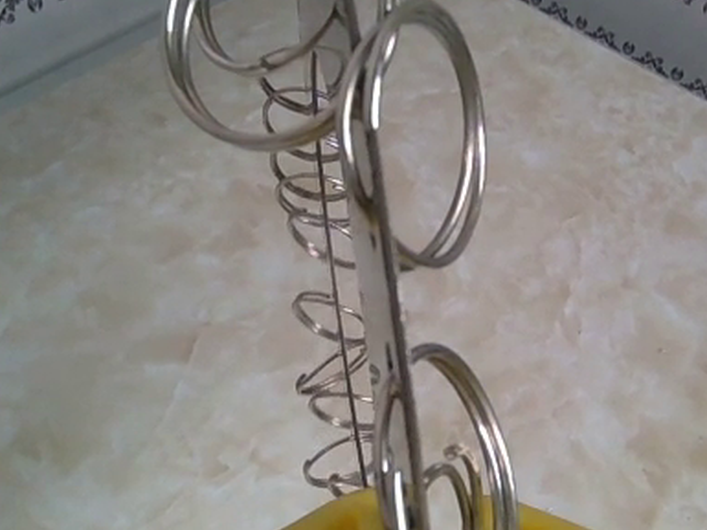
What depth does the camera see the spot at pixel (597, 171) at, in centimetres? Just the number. 58.3
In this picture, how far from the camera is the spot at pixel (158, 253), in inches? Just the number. 20.0
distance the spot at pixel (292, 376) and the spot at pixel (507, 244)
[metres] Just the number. 0.189
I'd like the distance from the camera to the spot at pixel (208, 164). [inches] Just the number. 22.1
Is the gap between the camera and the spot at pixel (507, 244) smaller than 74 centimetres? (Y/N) Y
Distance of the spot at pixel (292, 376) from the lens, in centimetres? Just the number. 45.5
